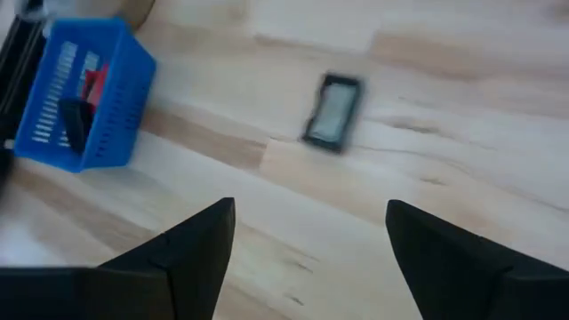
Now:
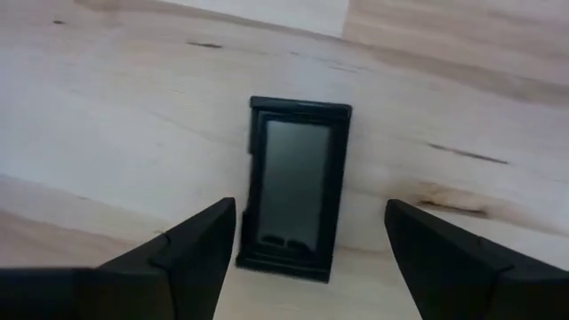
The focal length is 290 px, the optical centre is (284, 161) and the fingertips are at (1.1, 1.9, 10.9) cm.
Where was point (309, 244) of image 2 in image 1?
[331, 136]
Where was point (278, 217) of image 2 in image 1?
[324, 123]
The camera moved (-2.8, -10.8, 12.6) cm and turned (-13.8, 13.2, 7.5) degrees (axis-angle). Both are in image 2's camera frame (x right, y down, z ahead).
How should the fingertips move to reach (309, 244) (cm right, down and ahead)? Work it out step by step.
In image 1: (331, 136)
Lens distortion: small
Corrected for the turn = (331, 136) rotated by (13.8, -13.2, -7.5) degrees = (256, 61)
Disparity in y = 61 - 244 = -183 px
Pixels from centre = 61 - 161 = -100 px
Depth = (focal length * move down - pixels from centre * move ahead) / disparity = (290 * (-10.8) - (-100) * 12.6) / (-183) = (-3132 - (-1260)) / (-183) = -1872 / (-183) = 10.2 cm
Right of the camera = (x - centre x) * depth / focal length = (309 - 284) * 10.2 / 290 = 0.9 cm
Down from the camera = (y - centre y) * depth / focal length = (244 - 161) * 10.2 / 290 = 2.9 cm
From the fingertips = (right, down, depth) - fingertips = (0.9, 2.9, 10.2) - (1.1, 1.9, 10.9) = (-0.2, 1.0, -0.7) cm
Between the fingers? yes
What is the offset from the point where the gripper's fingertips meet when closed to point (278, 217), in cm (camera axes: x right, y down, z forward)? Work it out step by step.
In image 1: (324, 123)
Lens distortion: small
Corrected for the turn = (324, 123) rotated by (13.8, -13.2, -7.5) degrees = (247, 47)
Disparity in y = 47 - 217 = -170 px
Pixels from centre = 47 - 161 = -114 px
Depth = (focal length * move down - pixels from centre * move ahead) / disparity = (290 * (-10.8) - (-114) * 12.6) / (-170) = (-3132 - (-1436.4)) / (-170) = -1695.6 / (-170) = 10.0 cm
Right of the camera = (x - centre x) * depth / focal length = (278 - 284) * 10.0 / 290 = -0.2 cm
Down from the camera = (y - centre y) * depth / focal length = (217 - 161) * 10.0 / 290 = 1.9 cm
From the fingertips = (right, down, depth) - fingertips = (-0.2, 1.9, 10.0) - (1.1, 1.9, 10.9) = (-1.3, 0.0, -0.9) cm
Between the fingers? yes
